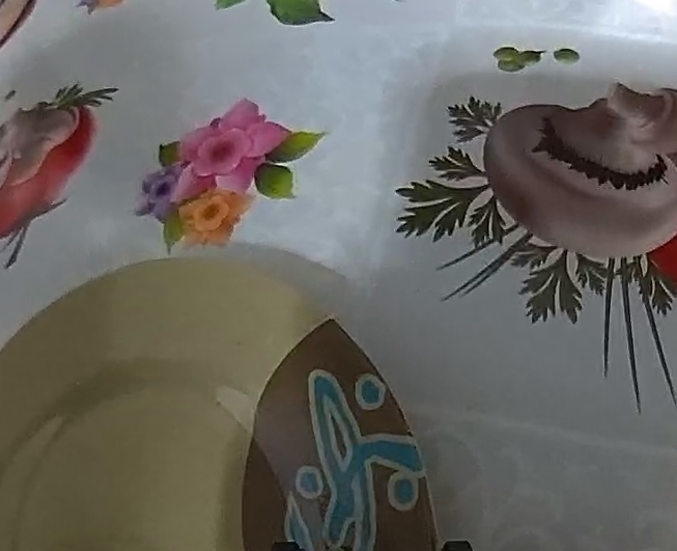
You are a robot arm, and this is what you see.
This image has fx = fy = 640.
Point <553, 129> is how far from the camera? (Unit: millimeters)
167 mm
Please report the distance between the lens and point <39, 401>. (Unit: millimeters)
158 mm
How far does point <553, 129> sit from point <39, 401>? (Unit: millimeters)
158 mm
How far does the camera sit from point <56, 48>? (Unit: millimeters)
280 mm
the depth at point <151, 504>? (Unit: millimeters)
139 mm
